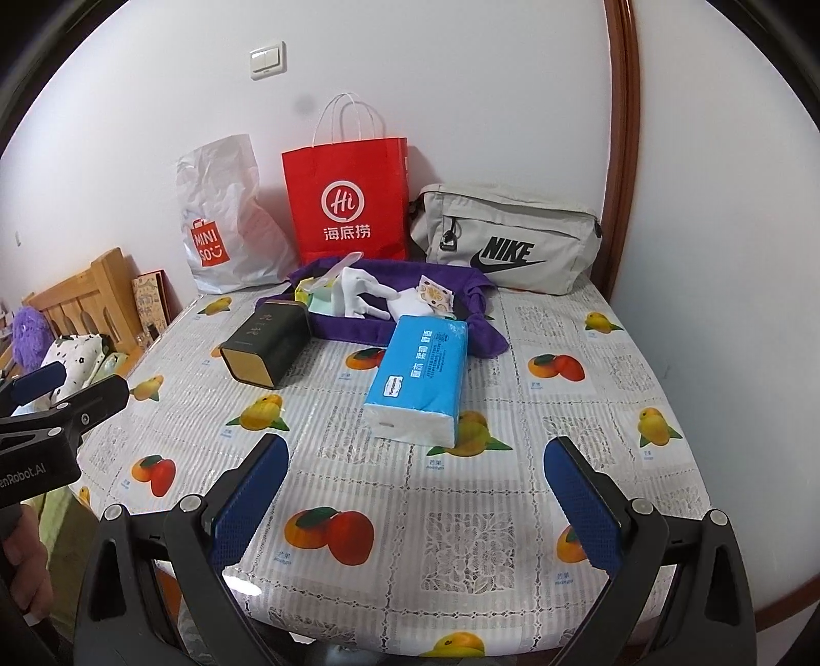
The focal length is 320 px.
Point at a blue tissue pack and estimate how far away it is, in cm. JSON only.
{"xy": [421, 376], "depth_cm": 31.8}
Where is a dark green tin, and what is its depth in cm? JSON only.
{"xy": [267, 349], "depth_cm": 36.4}
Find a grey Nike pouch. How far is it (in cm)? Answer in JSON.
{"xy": [507, 237], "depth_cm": 53.2}
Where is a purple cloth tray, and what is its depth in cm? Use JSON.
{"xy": [358, 328], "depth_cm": 44.7}
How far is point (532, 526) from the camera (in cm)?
24.0
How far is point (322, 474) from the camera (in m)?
0.291
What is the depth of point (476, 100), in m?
0.514
